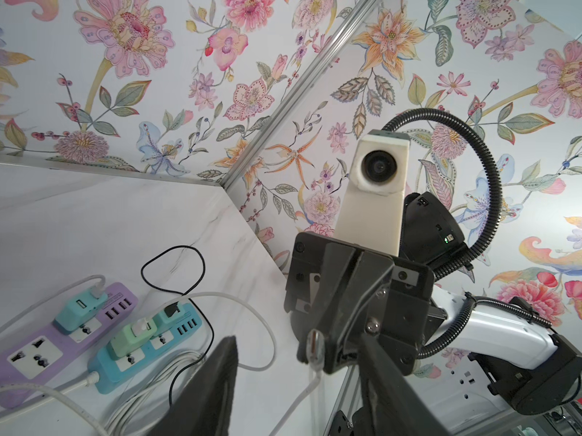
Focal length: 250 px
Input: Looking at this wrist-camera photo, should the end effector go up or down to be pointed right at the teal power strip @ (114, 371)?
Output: For the jaws to point directly at the teal power strip @ (114, 371), the camera frame direction is down.
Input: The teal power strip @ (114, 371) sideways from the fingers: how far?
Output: The side-to-side move that centers the gripper on the teal power strip @ (114, 371) is 23.9 cm left.
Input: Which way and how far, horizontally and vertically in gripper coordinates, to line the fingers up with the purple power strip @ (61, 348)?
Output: The sideways and vertical offset from the gripper's axis to the purple power strip @ (61, 348) is 28.7 cm left and 18.3 cm down.
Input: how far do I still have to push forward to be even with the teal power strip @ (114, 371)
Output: Depth-wise, along the approach, the teal power strip @ (114, 371) lies in front of the fingers by 13.3 cm.
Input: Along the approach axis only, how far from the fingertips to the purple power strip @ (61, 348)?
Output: Projected onto the approach axis, the distance from the fingertips to the purple power strip @ (61, 348) comes to 13.1 cm.
